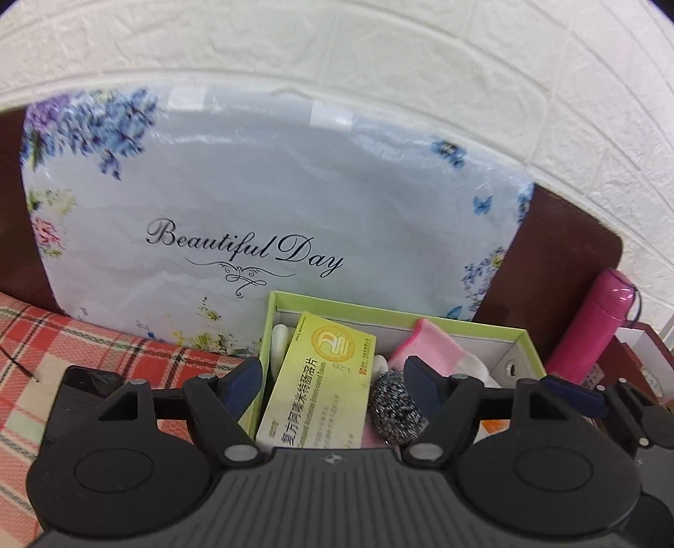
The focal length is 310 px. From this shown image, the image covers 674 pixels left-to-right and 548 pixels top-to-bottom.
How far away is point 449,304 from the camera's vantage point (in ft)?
0.978

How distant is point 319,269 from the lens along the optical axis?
0.874ft

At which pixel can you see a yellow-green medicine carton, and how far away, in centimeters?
(320, 380), 21.6 centimeters

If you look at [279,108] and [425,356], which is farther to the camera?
[425,356]

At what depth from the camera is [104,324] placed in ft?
0.975

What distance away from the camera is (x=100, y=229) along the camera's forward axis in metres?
0.227

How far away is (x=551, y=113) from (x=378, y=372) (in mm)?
287

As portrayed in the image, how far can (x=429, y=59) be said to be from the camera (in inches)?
7.37

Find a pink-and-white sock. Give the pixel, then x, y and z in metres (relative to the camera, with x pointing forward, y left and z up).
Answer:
[434,352], at (0.267, -0.092, -0.061)

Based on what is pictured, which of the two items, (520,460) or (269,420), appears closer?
(520,460)

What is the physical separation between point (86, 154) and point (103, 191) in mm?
37

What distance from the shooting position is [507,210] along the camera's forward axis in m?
0.241

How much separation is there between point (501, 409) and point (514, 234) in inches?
8.75

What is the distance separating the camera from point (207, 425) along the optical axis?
70 millimetres

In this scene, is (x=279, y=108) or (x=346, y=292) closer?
(x=279, y=108)

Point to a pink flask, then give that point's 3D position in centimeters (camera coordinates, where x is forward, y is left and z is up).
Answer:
(590, 321), at (28.5, -31.5, -4.4)

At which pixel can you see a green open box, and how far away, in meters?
[392, 314], 0.284 meters

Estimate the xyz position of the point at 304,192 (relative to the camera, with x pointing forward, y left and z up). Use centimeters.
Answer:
(22.6, 2.1, 6.9)

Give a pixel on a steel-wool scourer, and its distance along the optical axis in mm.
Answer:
(394, 411), 210 mm

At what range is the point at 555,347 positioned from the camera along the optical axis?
34.9cm

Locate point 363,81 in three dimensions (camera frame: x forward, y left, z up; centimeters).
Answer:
(19.9, -2.3, 15.3)

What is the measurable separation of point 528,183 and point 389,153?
5.31 inches

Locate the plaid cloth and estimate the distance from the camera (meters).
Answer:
(84, 342), 0.268 meters
